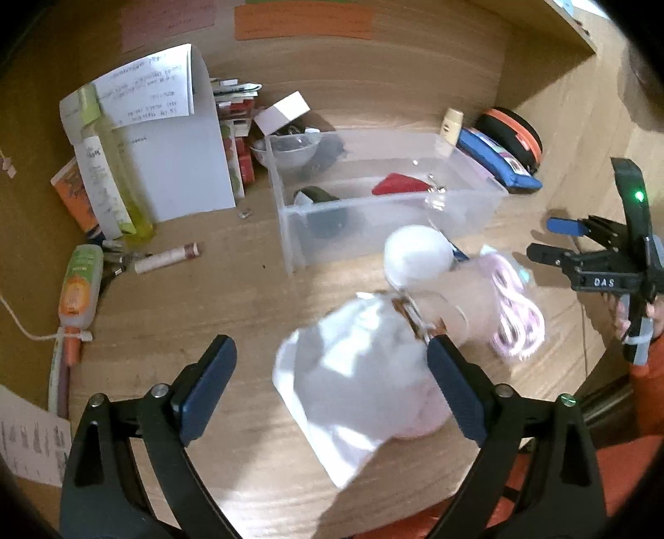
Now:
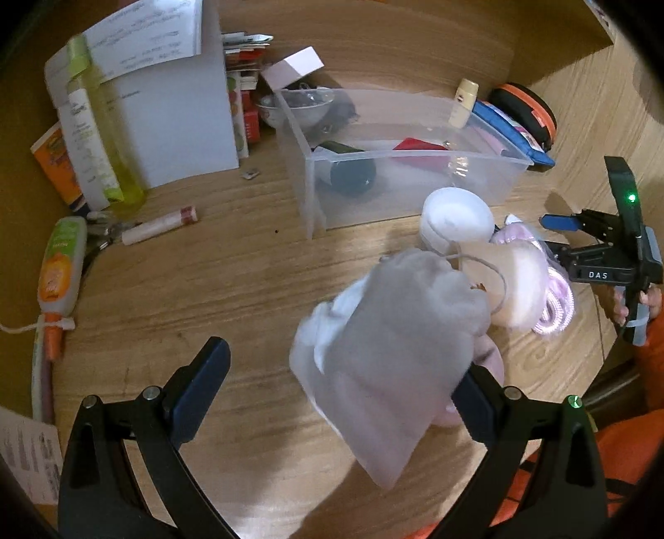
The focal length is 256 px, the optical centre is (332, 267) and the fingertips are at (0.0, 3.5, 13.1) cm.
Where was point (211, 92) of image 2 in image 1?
[208, 142]
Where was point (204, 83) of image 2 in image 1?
[200, 134]
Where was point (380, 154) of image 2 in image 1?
[350, 203]
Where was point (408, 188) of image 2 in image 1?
[381, 227]
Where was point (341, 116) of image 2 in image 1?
[330, 155]
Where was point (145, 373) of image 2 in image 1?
[153, 380]
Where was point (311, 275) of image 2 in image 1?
[291, 305]
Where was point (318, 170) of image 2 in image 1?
[293, 220]
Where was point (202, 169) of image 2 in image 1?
[202, 209]
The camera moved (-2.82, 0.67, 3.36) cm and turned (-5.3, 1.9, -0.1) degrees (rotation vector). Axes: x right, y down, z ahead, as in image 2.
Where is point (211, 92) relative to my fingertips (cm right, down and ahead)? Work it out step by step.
In image 1: (208, 142)
Lens distortion: too large to triangulate
Estimated depth ≈ 18.1 cm
Right of the camera ≈ -11.5 cm
Down from the camera ≈ -16.7 cm
Offset = (right, down, depth) - fingertips = (-11.5, -16.7, 18.1) - (0.0, 3.5, 13.1) = (-11.5, -20.2, 5.0) cm
If I closed now, would that point be between the fingertips? no
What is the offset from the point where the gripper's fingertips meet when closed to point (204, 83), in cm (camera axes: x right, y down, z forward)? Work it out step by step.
In image 1: (200, 134)
Lens distortion: too large to triangulate
Estimated depth ≈ 17.1 cm
Right of the camera ≈ -12.0 cm
Down from the camera ≈ -17.3 cm
Offset = (right, down, depth) - fingertips = (-12.0, -17.3, 17.1) - (0.0, 3.5, 13.1) = (-12.0, -20.8, 4.0) cm
If I closed now, would that point be between the fingertips? no
